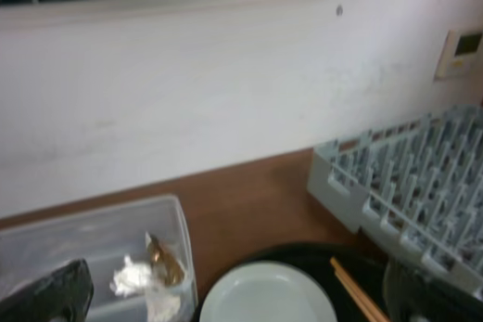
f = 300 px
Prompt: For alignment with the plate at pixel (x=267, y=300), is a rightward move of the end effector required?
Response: Yes

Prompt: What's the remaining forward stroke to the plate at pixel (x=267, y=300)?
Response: About 24.8 centimeters

